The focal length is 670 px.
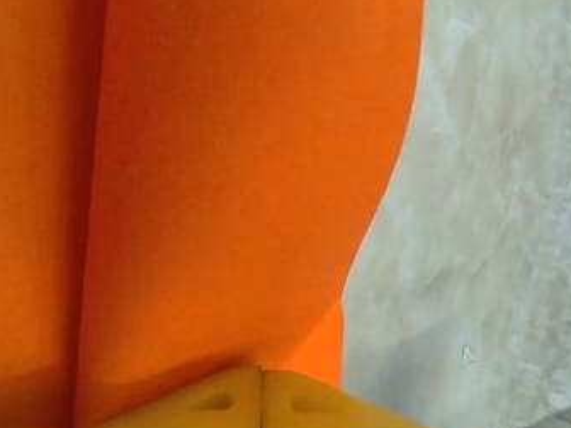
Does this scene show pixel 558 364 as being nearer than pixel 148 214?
No

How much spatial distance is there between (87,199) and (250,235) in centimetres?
2.2

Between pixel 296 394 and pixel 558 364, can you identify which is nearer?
pixel 296 394

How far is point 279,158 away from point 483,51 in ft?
0.389

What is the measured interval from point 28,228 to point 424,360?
13.6 centimetres

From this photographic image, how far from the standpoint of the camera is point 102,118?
0.233 feet

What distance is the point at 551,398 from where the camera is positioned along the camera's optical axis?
37.6 centimetres

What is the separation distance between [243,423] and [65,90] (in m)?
0.041

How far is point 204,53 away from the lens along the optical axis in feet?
0.241

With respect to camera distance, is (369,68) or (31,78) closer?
(31,78)

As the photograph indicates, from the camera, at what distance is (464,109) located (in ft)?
0.581

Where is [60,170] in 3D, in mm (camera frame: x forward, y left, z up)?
(69, 24, 5)

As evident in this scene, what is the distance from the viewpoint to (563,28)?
0.264 meters

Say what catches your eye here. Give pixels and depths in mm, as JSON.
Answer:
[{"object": "paper", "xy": [235, 53], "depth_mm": 76}]

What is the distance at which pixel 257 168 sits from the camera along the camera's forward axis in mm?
82

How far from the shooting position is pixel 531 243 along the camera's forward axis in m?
0.271

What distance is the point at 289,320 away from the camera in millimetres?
98

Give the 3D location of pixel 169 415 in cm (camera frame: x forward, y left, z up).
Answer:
(7.8, 1.3, -2.3)
